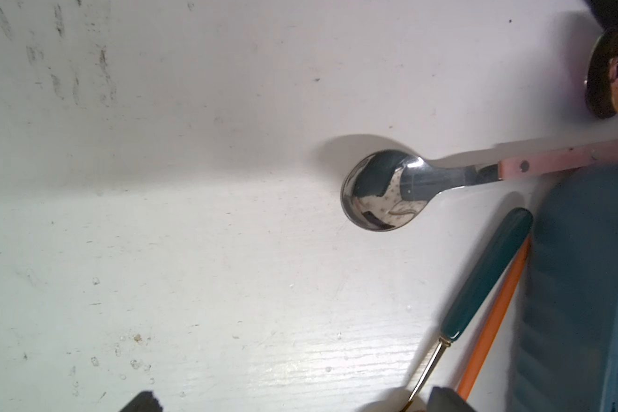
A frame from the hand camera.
> Rotate the picture 90 degrees clockwise: which edge, bottom or top, is the steel spoon at pixel (610, 96) now closer to?
bottom
> With the camera held level facing north, which way from centre lies the steel spoon at pixel (610, 96), west or east?
east
